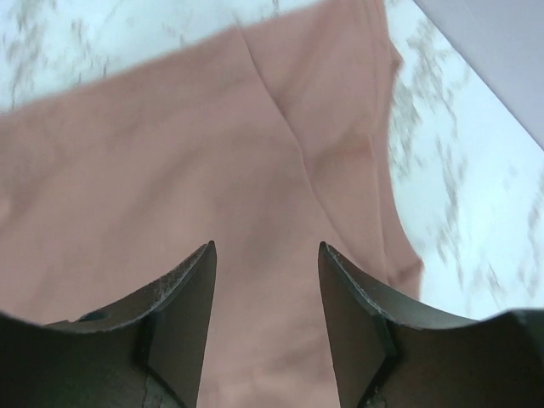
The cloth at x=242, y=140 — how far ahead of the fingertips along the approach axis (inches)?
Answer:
2.7 in.
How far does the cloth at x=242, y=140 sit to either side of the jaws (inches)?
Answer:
Left 0.5 in.
